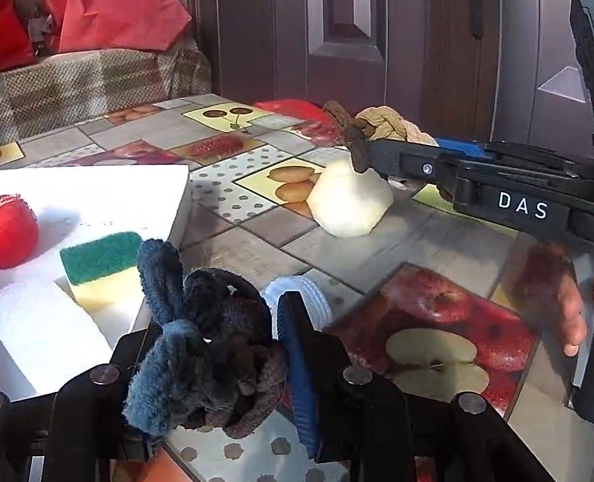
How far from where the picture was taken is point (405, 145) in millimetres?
190

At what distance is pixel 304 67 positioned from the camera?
2.909 ft

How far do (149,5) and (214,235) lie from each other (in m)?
0.601

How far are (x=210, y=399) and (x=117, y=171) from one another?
0.303 meters

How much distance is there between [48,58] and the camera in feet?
1.980

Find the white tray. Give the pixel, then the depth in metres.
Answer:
(107,189), 0.330 metres

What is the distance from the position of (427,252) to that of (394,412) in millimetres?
251

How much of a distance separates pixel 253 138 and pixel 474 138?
0.341 metres

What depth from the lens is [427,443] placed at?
73 millimetres

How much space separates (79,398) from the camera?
0.065 meters

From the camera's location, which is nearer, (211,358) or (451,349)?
(211,358)

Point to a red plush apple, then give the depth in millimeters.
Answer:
(1, 230), 229 millimeters

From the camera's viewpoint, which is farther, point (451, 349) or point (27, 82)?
point (27, 82)

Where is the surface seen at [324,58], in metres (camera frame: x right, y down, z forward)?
(0.076, -0.421, 0.838)

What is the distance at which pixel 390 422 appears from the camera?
0.070 m

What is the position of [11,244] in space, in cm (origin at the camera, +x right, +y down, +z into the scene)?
(-21.3, 0.7, 23.6)

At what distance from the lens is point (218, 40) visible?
79.6 cm

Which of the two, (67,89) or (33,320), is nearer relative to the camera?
(33,320)

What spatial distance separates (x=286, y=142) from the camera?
0.508 m
